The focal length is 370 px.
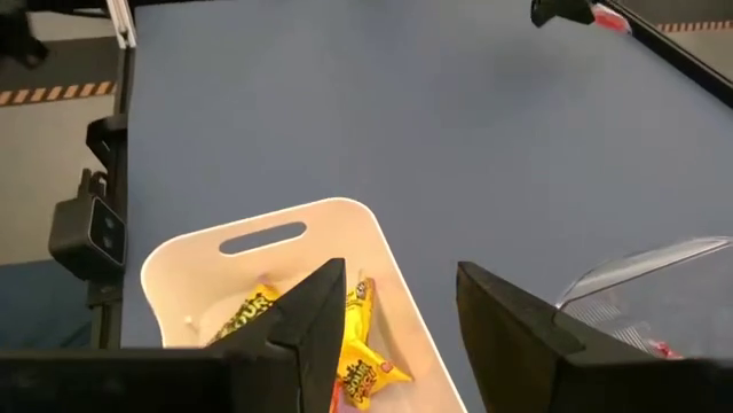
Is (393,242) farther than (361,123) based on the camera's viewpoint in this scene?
No

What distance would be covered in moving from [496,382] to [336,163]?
1.016 feet

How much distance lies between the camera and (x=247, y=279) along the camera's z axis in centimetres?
26.9

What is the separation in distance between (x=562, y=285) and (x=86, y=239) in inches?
14.16

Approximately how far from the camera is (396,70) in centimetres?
47.5

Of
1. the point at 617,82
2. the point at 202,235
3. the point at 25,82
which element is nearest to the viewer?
the point at 202,235

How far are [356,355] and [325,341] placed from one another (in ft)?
0.545

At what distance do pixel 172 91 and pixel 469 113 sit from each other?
1.120 feet

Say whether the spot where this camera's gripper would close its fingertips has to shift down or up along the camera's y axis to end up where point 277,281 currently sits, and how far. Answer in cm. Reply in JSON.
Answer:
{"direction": "down", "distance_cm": 3.7}

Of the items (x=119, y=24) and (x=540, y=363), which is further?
(x=119, y=24)

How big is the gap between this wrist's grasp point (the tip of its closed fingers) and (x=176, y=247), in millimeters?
165

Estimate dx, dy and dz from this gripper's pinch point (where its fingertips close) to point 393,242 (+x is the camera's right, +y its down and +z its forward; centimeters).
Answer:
(0.9, 1.1, 21.3)

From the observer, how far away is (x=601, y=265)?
0.324 m

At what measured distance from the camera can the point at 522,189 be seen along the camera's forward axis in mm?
371

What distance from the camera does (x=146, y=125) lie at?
383 millimetres

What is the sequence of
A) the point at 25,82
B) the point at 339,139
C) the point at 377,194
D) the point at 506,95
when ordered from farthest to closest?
1. the point at 25,82
2. the point at 506,95
3. the point at 339,139
4. the point at 377,194

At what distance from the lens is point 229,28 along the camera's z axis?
0.504m

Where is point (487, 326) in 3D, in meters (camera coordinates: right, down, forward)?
(0.026, 0.027, 0.084)

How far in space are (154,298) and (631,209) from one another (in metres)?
0.415

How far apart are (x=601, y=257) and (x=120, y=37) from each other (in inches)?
23.52

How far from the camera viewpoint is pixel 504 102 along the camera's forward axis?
0.452 metres

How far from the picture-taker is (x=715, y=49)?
233.9cm

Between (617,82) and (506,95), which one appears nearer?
(506,95)

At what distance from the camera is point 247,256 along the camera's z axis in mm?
253

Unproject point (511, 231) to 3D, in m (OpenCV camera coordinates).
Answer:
(0.128, 0.021, 0.338)

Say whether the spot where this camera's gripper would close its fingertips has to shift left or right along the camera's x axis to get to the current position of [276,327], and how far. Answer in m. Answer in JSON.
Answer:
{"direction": "left", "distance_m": 0.027}

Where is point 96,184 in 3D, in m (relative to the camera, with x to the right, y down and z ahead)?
(-0.230, -0.020, 0.310)
